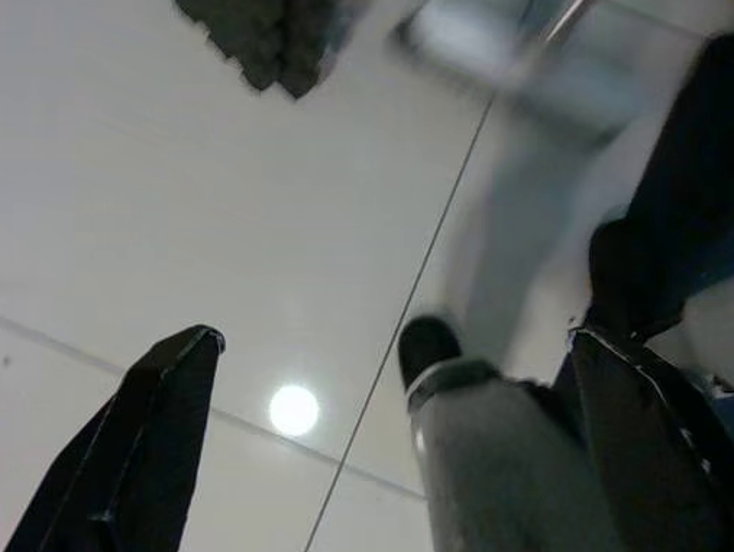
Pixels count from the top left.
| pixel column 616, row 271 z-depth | 21.8 inches |
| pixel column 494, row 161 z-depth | 25.3 inches |
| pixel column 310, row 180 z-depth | 25.4 inches |
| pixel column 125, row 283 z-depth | 26.2 inches |
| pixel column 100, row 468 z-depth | 2.8 inches |
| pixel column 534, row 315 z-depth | 26.0 inches |
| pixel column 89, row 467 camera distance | 2.8 inches |
